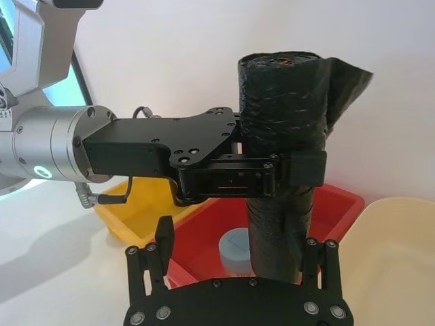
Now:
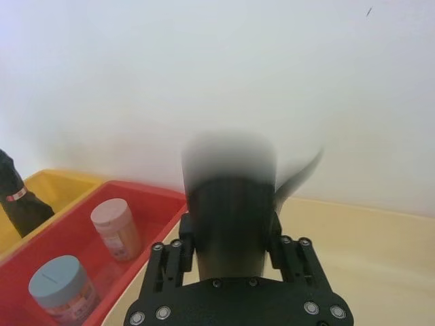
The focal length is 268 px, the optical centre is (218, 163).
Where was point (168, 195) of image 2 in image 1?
[330, 191]
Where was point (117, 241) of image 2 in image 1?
hidden
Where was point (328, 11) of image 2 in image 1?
out of view
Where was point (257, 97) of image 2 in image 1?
out of view
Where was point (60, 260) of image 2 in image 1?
[242, 232]
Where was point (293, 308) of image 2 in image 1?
on the gripper
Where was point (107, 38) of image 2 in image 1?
[306, 27]
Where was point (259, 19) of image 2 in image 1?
out of view
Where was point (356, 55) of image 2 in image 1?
out of view
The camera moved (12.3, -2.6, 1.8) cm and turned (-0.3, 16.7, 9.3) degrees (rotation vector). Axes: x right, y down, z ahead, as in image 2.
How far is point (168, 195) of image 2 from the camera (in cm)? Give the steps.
In image 1: (330, 191)
Lens distortion: small
Corrected for the turn = (330, 191) rotated by (0.3, -16.7, -9.3) degrees = (249, 177)
Parallax in x = 249 - 168 = 81 px
Pixels from centre = 249 - 218 = 31 px
Depth = (focal length × move right - pixels from centre × move ahead) / parallax = (268 × 12.3 - 31 × 1.8) / 81 = (3296.4 - 55.8) / 81 = 3240.6 / 81 = 40.0 cm
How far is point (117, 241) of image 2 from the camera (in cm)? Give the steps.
In image 1: hidden, so can't triangulate
Estimated depth ≈ 36.1 cm
